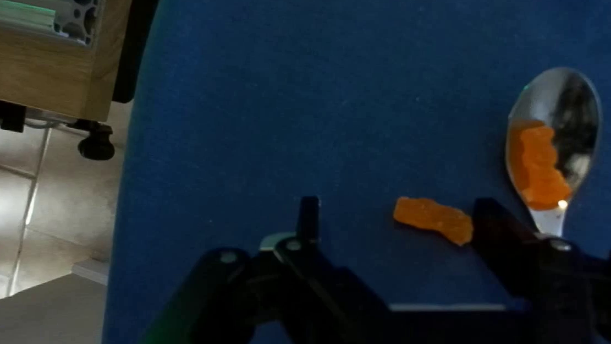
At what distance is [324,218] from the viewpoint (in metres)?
0.175

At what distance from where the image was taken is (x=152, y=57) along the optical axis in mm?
191

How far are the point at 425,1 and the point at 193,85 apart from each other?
108mm

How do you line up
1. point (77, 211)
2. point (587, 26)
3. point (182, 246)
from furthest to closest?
point (77, 211) → point (182, 246) → point (587, 26)

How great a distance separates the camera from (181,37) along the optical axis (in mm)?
187

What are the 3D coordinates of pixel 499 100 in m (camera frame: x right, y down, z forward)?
(0.078, -0.029, 0.159)

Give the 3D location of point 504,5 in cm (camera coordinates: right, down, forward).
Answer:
(8.0, -6.7, 15.9)

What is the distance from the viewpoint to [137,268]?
195mm

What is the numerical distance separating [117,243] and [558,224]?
19.4cm

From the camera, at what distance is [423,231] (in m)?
0.166

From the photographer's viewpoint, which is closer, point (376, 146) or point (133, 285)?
point (376, 146)

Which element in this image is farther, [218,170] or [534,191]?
[218,170]

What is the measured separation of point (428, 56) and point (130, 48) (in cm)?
27.4

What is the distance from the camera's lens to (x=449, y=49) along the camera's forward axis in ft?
0.536

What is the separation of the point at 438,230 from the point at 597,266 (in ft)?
0.190

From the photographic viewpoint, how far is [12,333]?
0.801 metres

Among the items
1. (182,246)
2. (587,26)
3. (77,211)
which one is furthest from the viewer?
(77,211)

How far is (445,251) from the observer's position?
164 mm

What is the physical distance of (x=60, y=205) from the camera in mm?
1126

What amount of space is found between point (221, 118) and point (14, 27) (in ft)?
0.694

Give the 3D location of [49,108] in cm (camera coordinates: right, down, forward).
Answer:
(-19.4, -4.8, 31.7)

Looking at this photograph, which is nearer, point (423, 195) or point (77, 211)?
point (423, 195)

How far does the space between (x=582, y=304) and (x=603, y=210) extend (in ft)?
0.284
